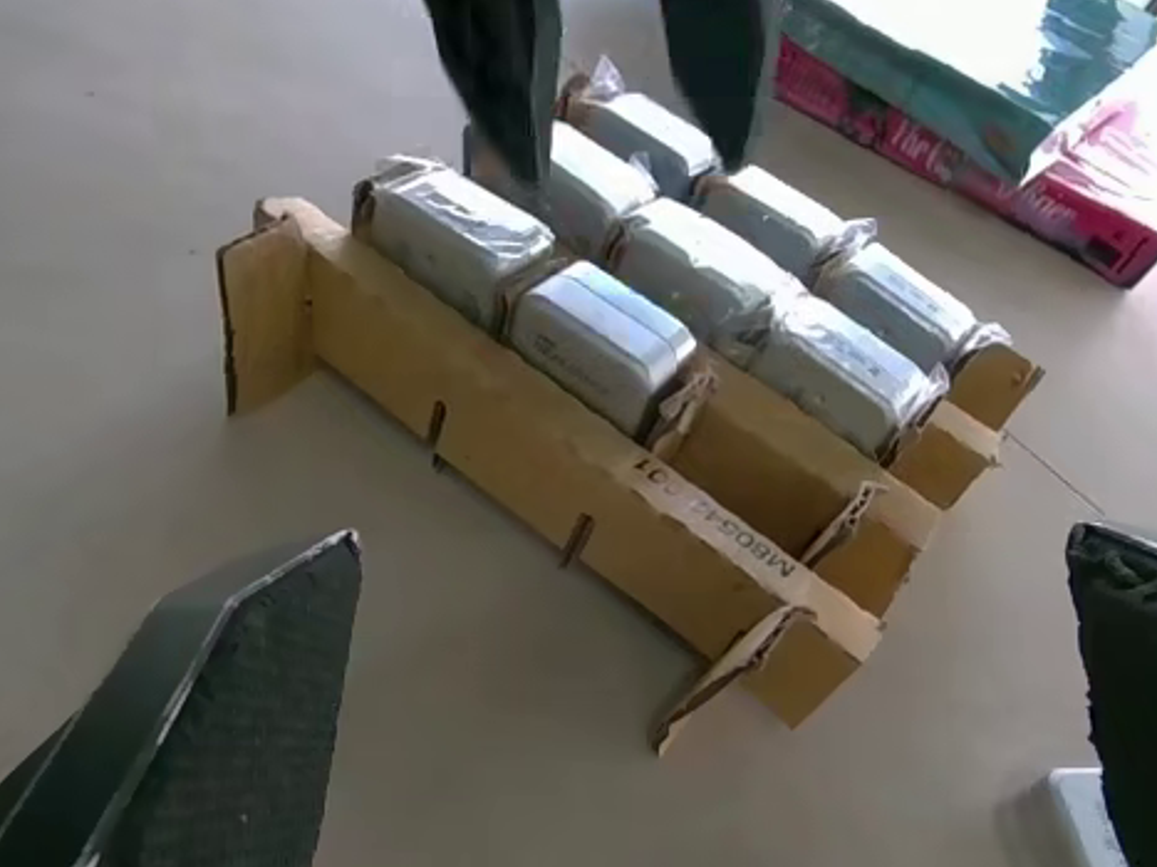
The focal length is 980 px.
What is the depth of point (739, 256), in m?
0.272
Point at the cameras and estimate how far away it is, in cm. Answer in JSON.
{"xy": [608, 343], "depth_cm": 23.4}
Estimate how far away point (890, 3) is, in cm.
41.2
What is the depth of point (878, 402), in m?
0.257
